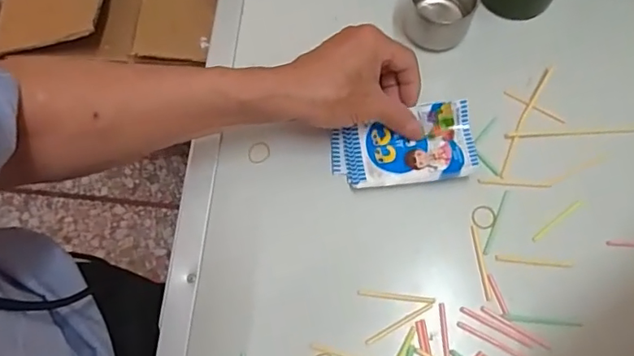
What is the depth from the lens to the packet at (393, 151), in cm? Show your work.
Opposite edges: (330, 161), (474, 139)
True size across the line of sight: about 12.7 cm
Size in pixels = sqrt((474 - 330)^2 + (161 - 139)^2) = 146 px
Focal length: about 530 px
Distance from the camera = focal length * true size / size in pixels = 530 * 12.7 / 146 = 46.1 cm
